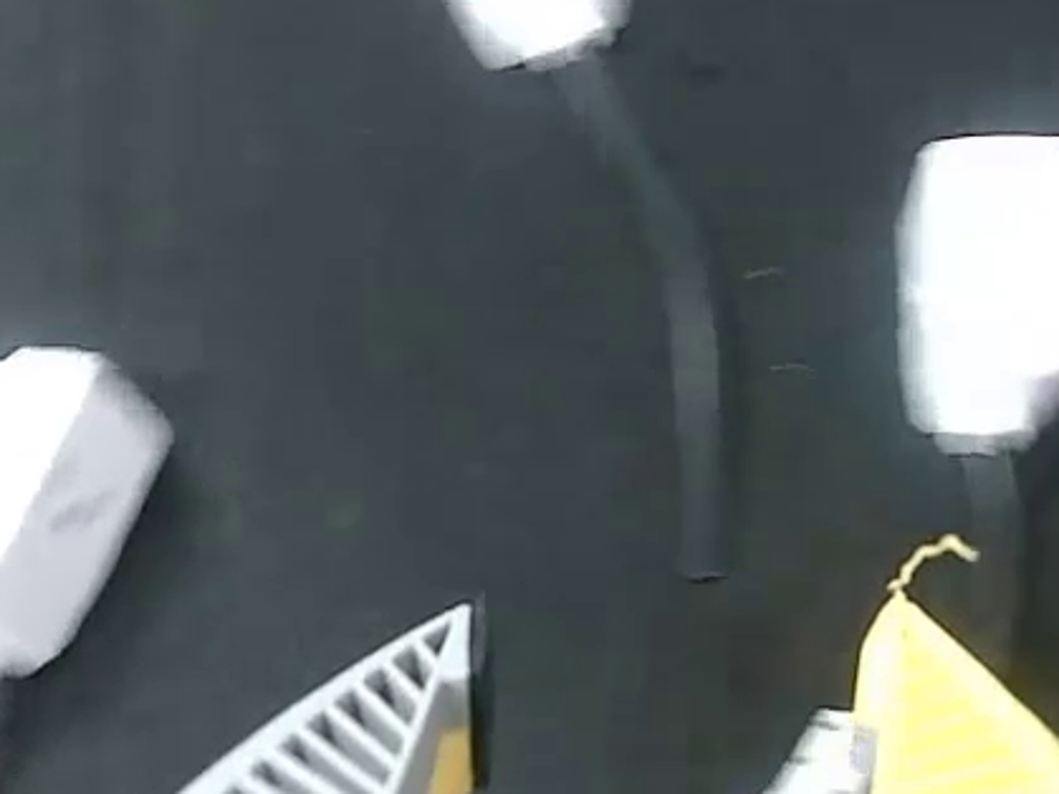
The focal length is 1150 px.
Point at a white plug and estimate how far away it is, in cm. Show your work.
Location: (51, 448)
Edges: (21, 350), (21, 673)
Apparent size = 673 - 350 = 323 px
Physical size ≈ 5.8 cm
Depth = focal length * physical size / apparent size = 1150 * 5.8 / 323 = 20.7 cm
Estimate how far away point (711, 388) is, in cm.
22.5
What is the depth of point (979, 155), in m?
0.212
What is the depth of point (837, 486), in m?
0.214
